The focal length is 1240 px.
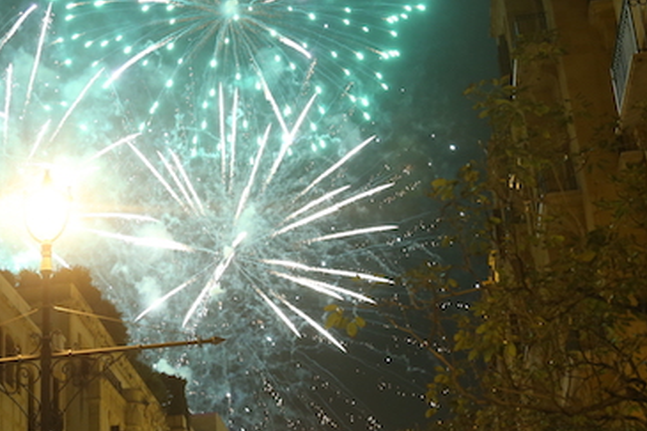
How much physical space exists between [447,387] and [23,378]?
2664 cm

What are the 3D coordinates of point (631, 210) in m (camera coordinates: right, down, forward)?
(2.50, -0.05, 10.32)

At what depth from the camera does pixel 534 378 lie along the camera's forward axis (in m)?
11.6

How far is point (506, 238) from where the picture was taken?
12.0 meters

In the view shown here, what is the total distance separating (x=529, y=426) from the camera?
1241cm

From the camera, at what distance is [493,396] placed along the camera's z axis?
11899 mm

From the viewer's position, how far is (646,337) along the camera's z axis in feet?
34.4

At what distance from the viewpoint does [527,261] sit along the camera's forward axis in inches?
489

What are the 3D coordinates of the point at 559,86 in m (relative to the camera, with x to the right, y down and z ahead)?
(5.87, -3.25, 31.41)

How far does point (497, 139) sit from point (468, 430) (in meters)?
3.72

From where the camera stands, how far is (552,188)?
1256 inches

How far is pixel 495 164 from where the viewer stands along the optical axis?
11757mm

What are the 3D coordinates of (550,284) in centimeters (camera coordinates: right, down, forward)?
(198, 60, 1108)

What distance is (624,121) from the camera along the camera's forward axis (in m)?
19.2
